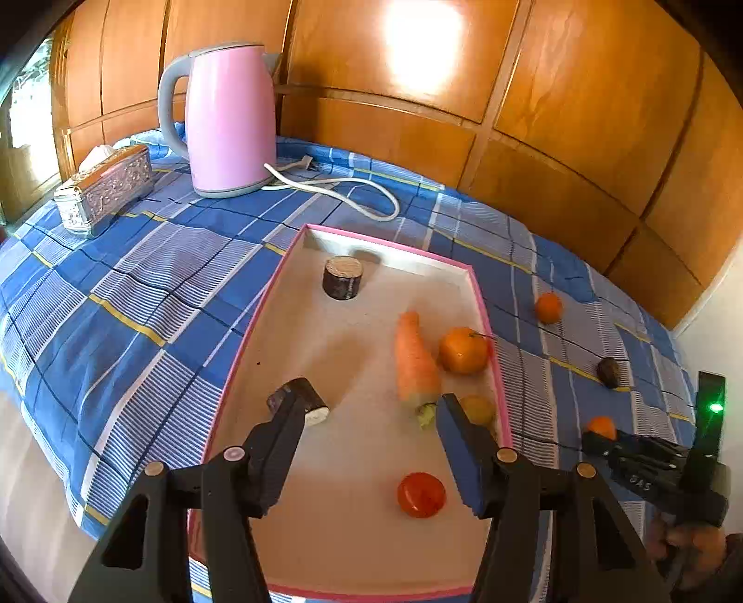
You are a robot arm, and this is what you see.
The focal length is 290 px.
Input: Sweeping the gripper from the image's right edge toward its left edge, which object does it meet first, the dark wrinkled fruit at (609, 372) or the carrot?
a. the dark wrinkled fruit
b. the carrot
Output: a
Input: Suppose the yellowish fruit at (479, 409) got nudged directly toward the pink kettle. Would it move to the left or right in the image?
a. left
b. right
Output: a
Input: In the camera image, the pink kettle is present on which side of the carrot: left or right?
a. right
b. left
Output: b
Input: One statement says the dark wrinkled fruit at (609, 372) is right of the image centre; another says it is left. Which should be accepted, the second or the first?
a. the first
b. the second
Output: a
